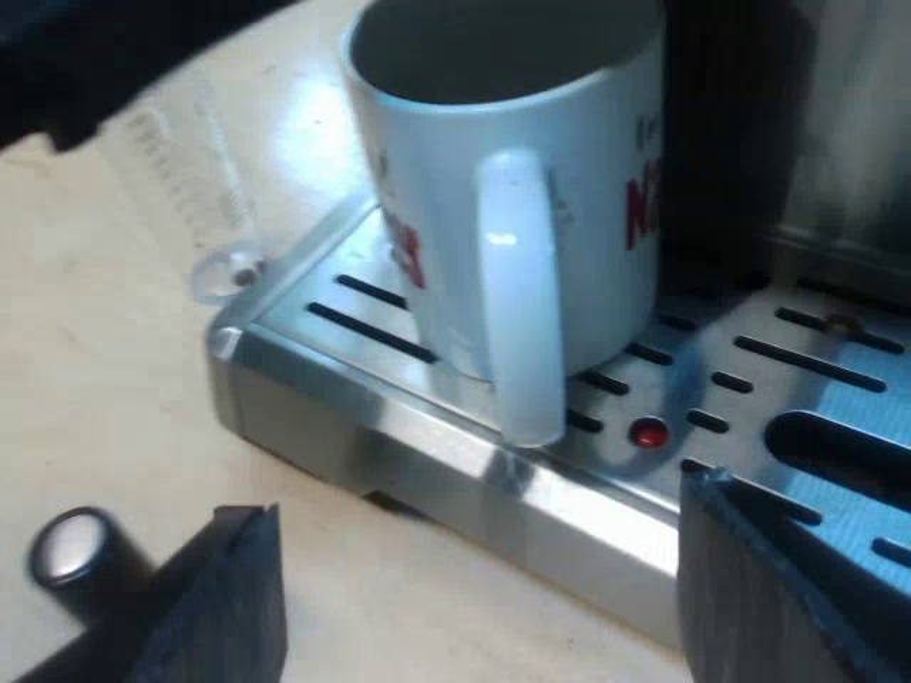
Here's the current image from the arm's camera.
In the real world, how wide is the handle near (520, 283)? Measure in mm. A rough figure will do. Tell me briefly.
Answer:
The true width of the handle near (520, 283) is 16 millimetres.
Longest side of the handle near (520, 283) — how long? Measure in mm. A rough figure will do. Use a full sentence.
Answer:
Taking its longest dimension, the handle near (520, 283) measures about 70 millimetres.
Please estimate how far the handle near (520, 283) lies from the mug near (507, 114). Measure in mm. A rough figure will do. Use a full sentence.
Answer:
The distance separating the handle near (520, 283) and the mug near (507, 114) is roughly 39 millimetres.
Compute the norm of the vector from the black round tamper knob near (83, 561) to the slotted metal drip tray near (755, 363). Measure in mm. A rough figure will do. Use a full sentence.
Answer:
From the black round tamper knob near (83, 561) to the slotted metal drip tray near (755, 363) it is 191 millimetres.
